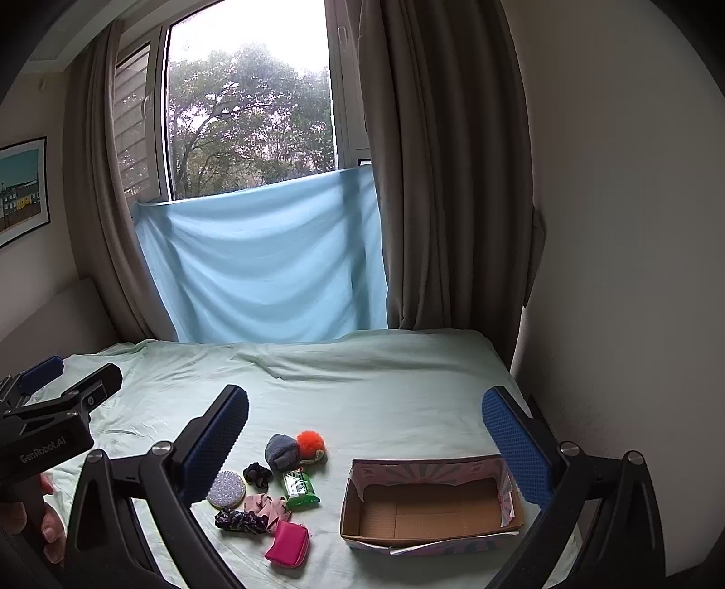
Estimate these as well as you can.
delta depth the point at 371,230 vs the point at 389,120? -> Roughly 39.7 cm
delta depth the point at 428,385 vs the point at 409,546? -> Roughly 45.6 cm
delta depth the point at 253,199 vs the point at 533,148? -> Roughly 34.4 cm
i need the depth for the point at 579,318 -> Roughly 61.0 cm
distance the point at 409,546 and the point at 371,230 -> Roughly 105.2 cm
